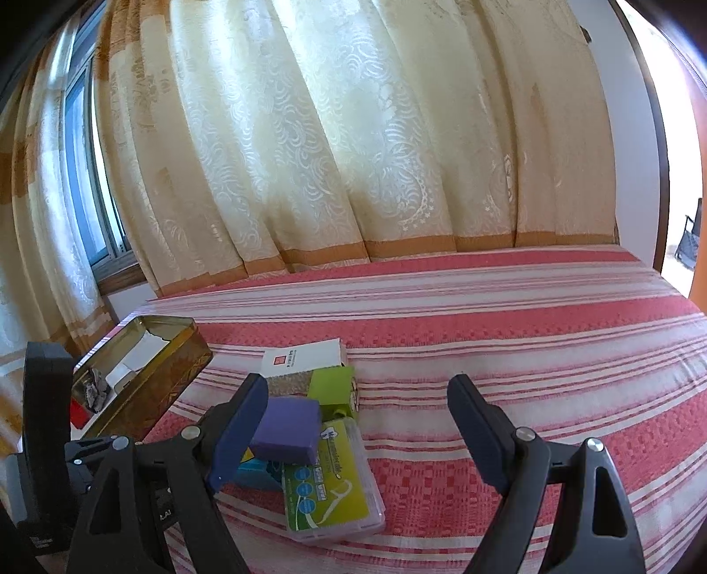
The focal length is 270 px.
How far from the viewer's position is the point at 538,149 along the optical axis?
0.298 meters

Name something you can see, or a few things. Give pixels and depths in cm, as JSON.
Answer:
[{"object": "purple wooden block", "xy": [290, 431], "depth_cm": 13.7}, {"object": "green label", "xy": [332, 490], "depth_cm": 12.0}]

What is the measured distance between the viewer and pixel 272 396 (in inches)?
8.85

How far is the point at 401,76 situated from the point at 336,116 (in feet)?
0.403

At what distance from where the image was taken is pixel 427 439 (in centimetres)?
16.3

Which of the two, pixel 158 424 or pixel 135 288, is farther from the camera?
pixel 135 288

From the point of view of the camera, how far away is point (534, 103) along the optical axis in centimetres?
25.5

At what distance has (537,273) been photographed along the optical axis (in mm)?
320

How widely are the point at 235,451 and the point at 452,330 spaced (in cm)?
23.1

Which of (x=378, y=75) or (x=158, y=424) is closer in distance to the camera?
(x=158, y=424)

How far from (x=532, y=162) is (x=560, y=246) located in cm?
16.0

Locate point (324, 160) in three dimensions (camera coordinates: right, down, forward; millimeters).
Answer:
(-49, -220, 373)

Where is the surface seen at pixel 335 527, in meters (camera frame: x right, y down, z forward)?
(-0.011, 0.112, 0.101)

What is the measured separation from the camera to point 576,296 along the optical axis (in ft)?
0.833

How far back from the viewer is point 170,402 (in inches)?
9.02

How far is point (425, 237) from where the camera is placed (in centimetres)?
43.0

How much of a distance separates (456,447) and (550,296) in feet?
0.753

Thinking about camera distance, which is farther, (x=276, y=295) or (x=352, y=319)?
(x=276, y=295)
